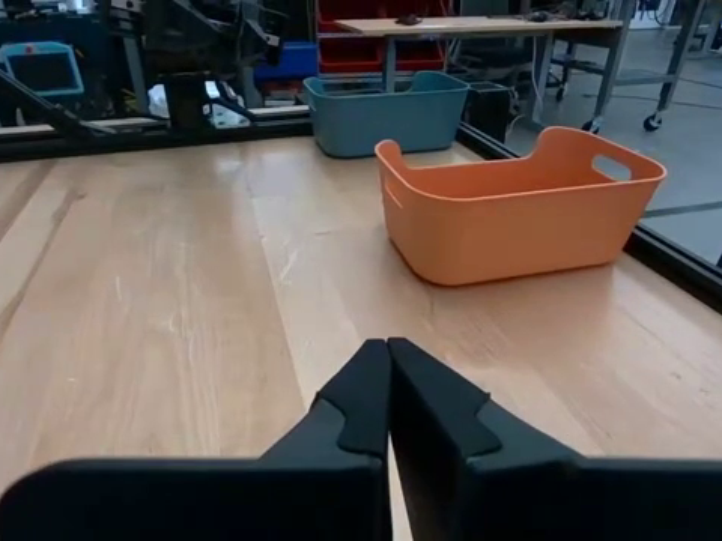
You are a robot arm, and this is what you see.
the surface at (166, 116) distance from viewpoint = 71.0 cm
camera-to-surface at (655, 251) distance = 39.7 cm
farther from camera (the surface at (127, 266) vs the surface at (464, 136)) = the surface at (464, 136)
real distance the surface at (166, 116) to the surface at (655, 251) = 64.9 cm
distance from the surface at (116, 122) to the surface at (700, 163) = 346.6 cm
the surface at (224, 203) observed depth = 50.5 cm
the surface at (700, 163) depth from viewpoint = 308.5 cm
range to the surface at (116, 122) = 70.5 cm
